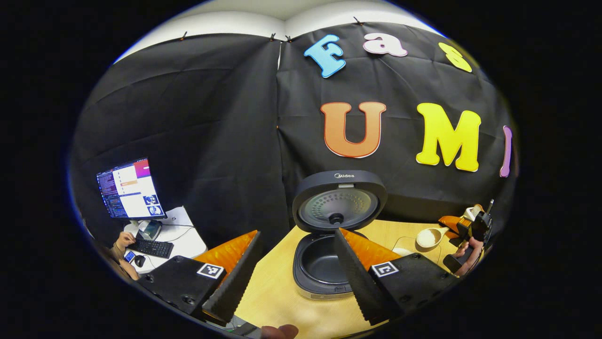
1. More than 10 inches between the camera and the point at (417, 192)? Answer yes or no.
yes
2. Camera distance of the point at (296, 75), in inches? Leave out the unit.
28.8
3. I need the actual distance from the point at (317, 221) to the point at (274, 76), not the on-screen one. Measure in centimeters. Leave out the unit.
96.6
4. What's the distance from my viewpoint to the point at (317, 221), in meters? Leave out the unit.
0.380
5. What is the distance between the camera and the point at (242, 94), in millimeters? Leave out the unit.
703
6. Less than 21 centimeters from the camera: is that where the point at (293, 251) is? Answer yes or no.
no
